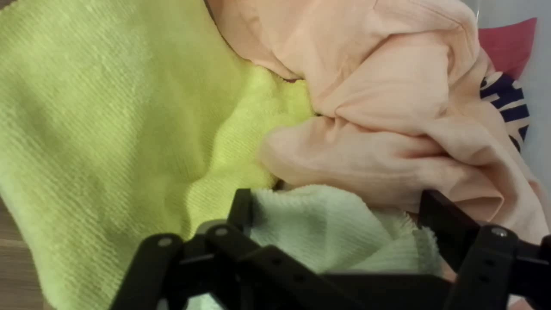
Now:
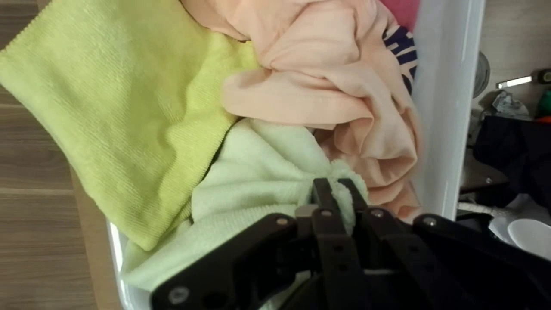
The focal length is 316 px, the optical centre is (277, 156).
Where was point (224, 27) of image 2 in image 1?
[269, 61]
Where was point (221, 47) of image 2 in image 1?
[263, 84]
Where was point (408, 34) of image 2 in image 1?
[515, 83]
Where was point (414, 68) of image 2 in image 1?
[525, 128]
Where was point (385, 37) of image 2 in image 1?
[484, 85]
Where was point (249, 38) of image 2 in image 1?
[301, 77]
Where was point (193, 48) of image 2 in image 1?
[229, 83]
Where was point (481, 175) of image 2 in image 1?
hidden
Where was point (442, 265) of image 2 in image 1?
on the gripper
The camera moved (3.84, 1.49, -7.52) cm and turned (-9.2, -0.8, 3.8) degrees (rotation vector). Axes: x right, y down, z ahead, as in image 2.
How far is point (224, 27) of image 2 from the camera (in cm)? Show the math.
Same point in image 1: (269, 61)
Lens distortion: small
With the camera's turn undone = (269, 61) rotated by (9.2, 0.8, -3.8) degrees = (265, 3)
Disparity in x = 265 - 224 = 41 px
Pixels from centre = 265 - 277 = -12 px
Depth = (focal length × move right - pixels from centre × move ahead) / disparity = (316 × 3.84 - (-12) × (-7.52)) / 41 = (1213.44 - 90.24) / 41 = 1123.2 / 41 = 27.4 cm
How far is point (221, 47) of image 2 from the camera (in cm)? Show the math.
Same point in image 1: (263, 84)
Lens distortion: small
With the camera's turn undone = (263, 84) rotated by (9.2, 0.8, -3.8) degrees = (260, 29)
Disparity in x = 260 - 221 = 39 px
Pixels from centre = 260 - 277 = -17 px
Depth = (focal length × move right - pixels from centre × move ahead) / disparity = (316 × 3.84 - (-17) × (-7.52)) / 39 = (1213.44 - 127.84) / 39 = 1085.6 / 39 = 27.8 cm
